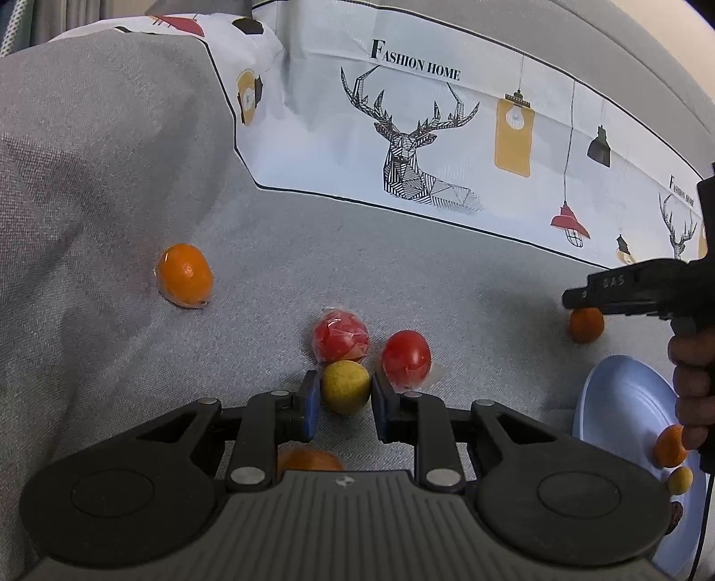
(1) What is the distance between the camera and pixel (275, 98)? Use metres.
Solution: Looks like 0.360 m.
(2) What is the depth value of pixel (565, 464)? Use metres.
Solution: That's 0.056 m.
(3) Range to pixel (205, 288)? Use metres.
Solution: About 0.201 m.
